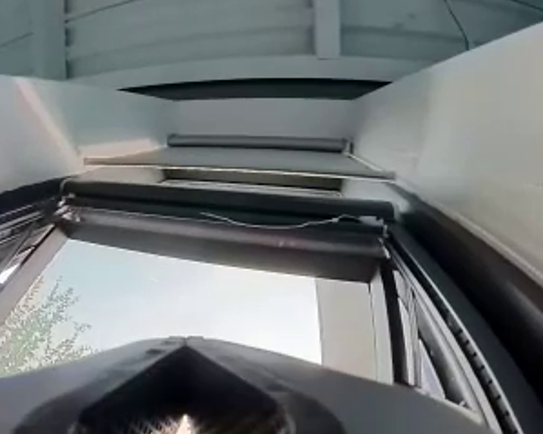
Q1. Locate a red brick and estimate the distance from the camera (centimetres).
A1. red brick not found

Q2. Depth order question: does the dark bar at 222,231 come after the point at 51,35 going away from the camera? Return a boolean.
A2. false

